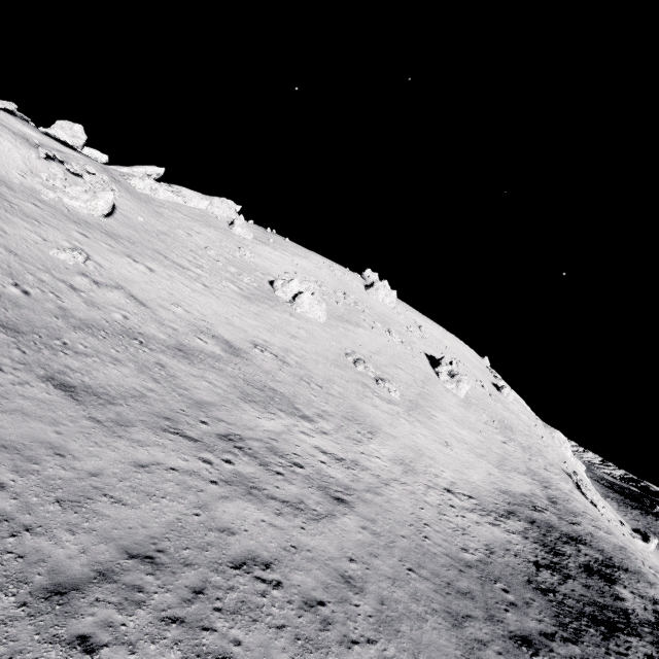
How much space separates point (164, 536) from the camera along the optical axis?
8.34 m

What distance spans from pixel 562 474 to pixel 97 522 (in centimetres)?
5145

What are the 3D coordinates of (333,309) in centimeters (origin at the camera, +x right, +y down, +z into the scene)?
(48, -270, 4431)

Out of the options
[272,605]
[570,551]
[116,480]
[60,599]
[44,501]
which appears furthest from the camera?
[570,551]

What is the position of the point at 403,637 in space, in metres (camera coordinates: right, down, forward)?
(2.09, 8.77, 9.38)

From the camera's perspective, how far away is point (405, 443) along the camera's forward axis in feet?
81.7

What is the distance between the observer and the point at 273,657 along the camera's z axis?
23.2 ft

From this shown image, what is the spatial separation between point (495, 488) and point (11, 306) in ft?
108

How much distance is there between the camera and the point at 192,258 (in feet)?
106

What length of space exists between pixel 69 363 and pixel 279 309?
73.4 ft

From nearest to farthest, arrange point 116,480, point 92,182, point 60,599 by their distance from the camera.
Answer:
1. point 60,599
2. point 116,480
3. point 92,182

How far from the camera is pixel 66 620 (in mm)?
5812

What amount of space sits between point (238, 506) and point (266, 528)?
3.78 feet

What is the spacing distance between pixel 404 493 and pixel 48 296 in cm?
2024

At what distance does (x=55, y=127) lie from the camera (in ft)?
125

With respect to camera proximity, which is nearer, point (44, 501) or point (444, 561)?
point (44, 501)

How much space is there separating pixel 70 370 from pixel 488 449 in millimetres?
36589

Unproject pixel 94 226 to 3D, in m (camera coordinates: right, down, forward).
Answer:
(-18.16, -7.99, 25.44)

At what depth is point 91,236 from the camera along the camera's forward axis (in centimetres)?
2356

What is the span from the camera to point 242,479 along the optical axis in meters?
12.1

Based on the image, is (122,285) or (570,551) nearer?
(122,285)

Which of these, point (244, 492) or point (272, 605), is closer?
point (272, 605)

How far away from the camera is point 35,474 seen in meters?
7.91
